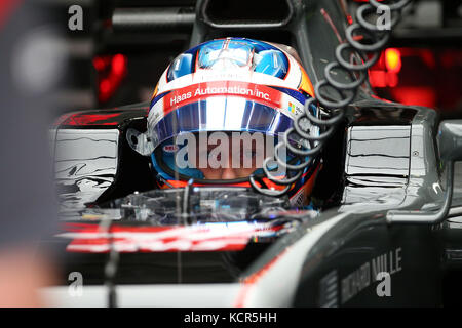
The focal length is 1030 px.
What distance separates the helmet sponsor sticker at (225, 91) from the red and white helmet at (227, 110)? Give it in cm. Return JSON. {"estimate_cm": 3.5}
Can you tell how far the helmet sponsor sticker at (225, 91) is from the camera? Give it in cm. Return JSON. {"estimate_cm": 149.2}
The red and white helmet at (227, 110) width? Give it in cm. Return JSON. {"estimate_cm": 25.5}
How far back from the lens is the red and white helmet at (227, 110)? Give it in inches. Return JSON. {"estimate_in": 57.9}
